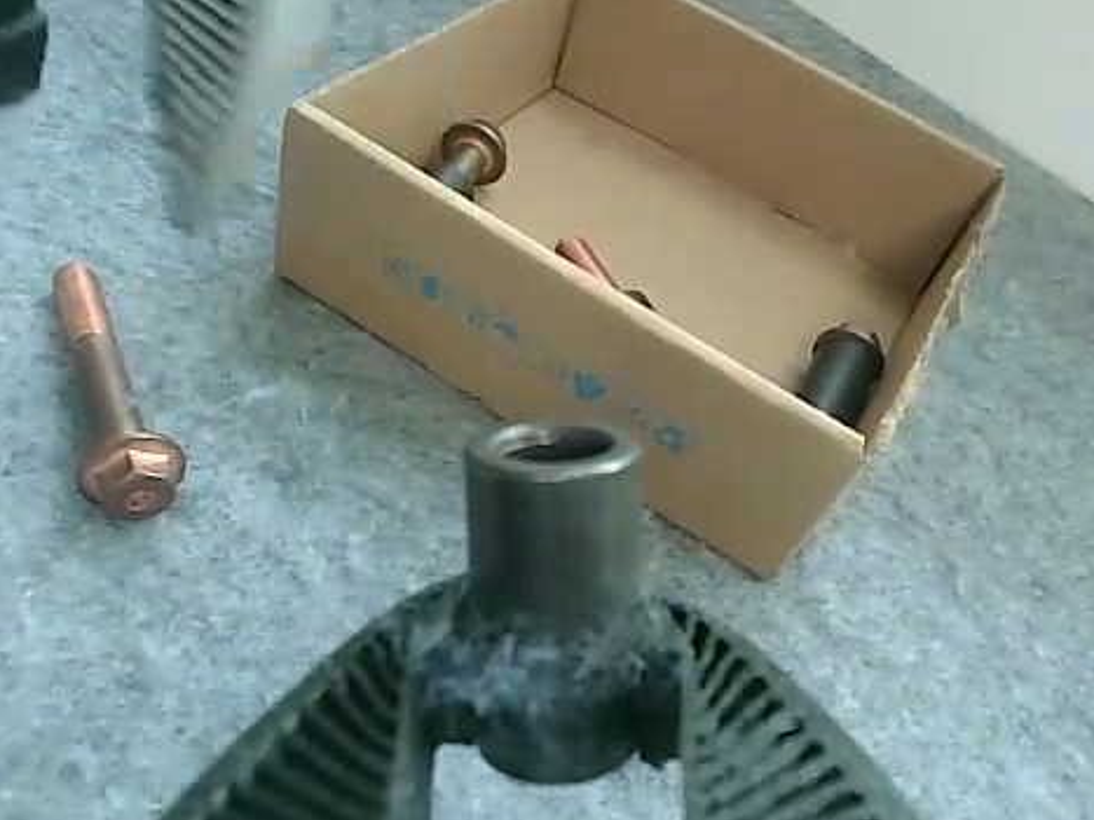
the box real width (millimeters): 159
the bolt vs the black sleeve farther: bolt
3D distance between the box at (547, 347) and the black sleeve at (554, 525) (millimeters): 142
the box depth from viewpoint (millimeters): 242
